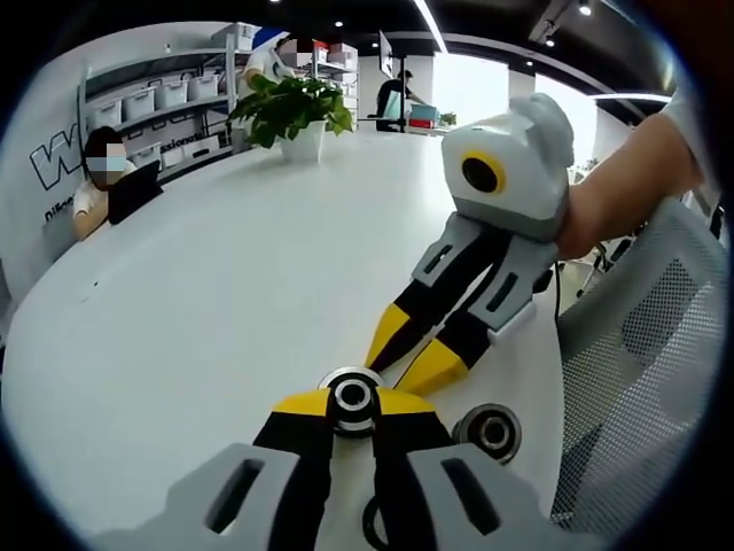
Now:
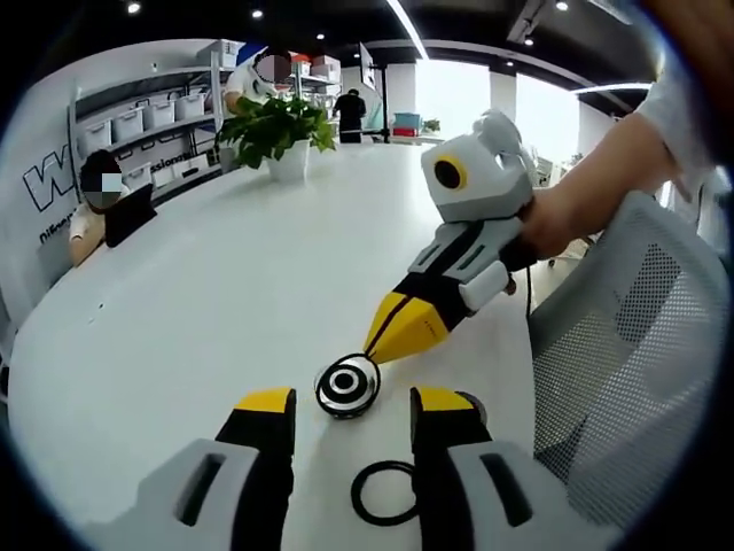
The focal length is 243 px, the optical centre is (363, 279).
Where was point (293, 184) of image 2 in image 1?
[306, 166]
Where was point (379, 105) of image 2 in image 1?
[396, 94]
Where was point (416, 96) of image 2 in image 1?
[434, 89]
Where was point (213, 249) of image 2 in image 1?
[217, 227]
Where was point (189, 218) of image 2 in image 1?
[195, 196]
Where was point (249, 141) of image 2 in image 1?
[262, 120]
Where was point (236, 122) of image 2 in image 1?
[250, 100]
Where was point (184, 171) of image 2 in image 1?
[194, 152]
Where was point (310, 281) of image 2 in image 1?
[322, 266]
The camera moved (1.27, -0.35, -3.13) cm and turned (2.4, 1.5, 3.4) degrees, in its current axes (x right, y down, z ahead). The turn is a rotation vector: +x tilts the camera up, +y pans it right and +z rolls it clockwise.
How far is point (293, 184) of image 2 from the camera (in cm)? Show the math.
Same point in image 1: (306, 166)
Lens distortion: too large to triangulate
Depth ≈ 65.0 cm
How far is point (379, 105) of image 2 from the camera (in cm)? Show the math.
Same point in image 1: (396, 94)
Lens distortion: too large to triangulate
Depth ≈ 163.1 cm
